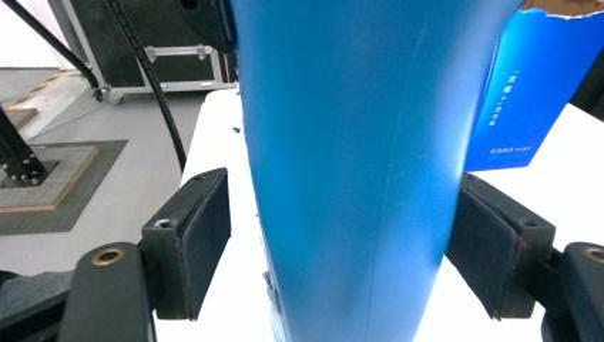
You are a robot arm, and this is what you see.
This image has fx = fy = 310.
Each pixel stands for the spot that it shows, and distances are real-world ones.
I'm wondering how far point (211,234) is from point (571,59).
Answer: 33.2 cm
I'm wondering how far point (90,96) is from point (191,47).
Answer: 89.9 cm
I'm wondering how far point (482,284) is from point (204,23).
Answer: 9.0 cm
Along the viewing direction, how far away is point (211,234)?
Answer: 8.3 cm
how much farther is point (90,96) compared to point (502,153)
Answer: 170.6 cm
